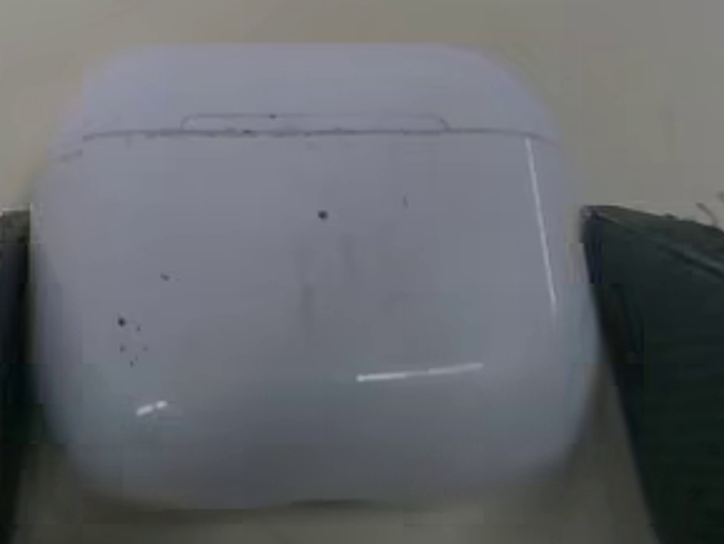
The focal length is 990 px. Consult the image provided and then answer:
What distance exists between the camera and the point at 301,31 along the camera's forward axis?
107 mm

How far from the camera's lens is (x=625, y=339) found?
0.09 metres

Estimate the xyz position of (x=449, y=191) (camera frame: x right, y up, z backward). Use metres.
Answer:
(0.008, 0.007, -0.089)

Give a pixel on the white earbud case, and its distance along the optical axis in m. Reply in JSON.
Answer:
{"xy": [311, 277], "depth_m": 0.083}

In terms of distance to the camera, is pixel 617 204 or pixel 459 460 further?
pixel 617 204

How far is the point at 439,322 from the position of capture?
0.09 metres

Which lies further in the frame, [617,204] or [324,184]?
[617,204]

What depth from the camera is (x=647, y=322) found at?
8.8 centimetres

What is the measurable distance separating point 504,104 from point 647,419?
0.03 meters

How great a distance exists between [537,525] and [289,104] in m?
0.05

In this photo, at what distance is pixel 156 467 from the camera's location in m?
0.08

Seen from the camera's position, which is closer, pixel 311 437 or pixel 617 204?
pixel 311 437

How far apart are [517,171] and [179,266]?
0.105ft

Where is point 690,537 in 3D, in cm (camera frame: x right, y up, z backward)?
(2.4, -2.0, -7.9)

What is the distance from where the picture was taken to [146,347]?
79 millimetres

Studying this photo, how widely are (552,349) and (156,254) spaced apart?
1.36 inches

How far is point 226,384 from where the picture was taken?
0.262 feet

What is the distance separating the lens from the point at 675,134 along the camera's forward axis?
0.11 m
